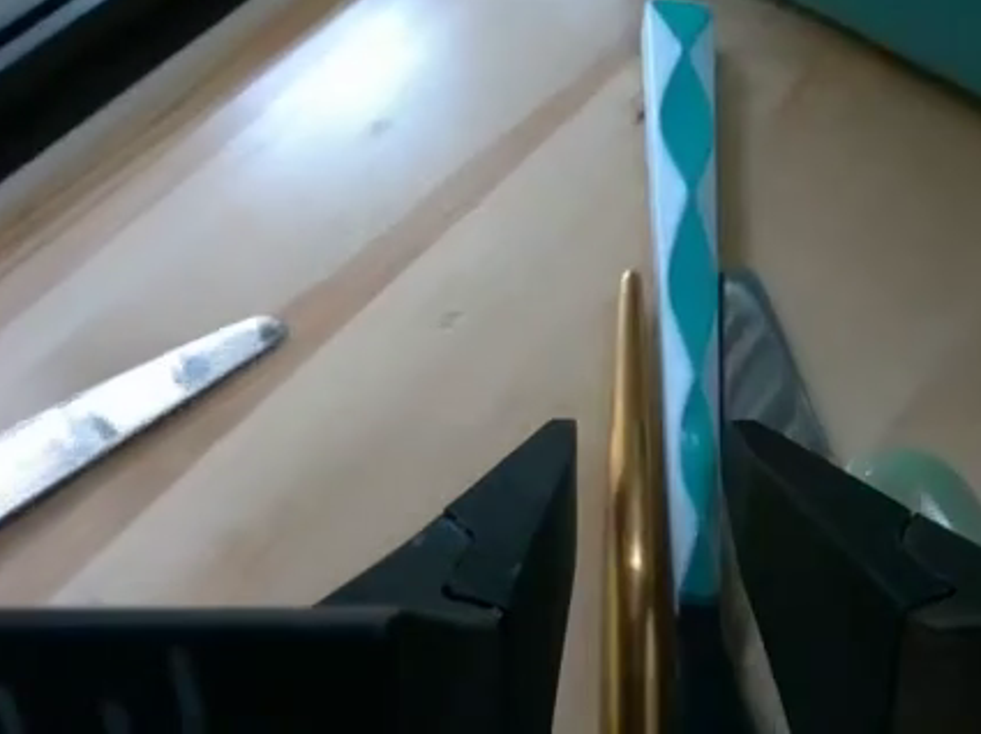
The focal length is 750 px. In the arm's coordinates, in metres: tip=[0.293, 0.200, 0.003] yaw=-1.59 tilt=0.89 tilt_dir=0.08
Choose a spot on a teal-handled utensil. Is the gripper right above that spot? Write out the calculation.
Teal-handled utensil: at (679, 250)
Spot straight below the gripper: (664, 470)
Gap right in the picture ≈ 0.004 m
Gap up in the picture ≈ 0.038 m
Picture right, in the arm's axes = (cos(yaw), sin(yaw)) = (cos(-1.59), sin(-1.59)) = (-0.019, -1.000)
Picture up, in the arm's axes = (-sin(yaw), cos(yaw)) = (1.000, -0.019)
Move = gap right * picture right + gap up * picture up = 0.004 * (-0.019, -1.000) + 0.038 * (1.000, -0.019) = (0.038, -0.005) m
Target = tip + move = (0.293, 0.200) + (0.038, -0.005) = (0.331, 0.195) m
Length of the move = sqrt(0.038^2 + (-0.005)^2) = 0.038 m
Lined up (within 0.02 m)? 0.038 >= 0.02, so no
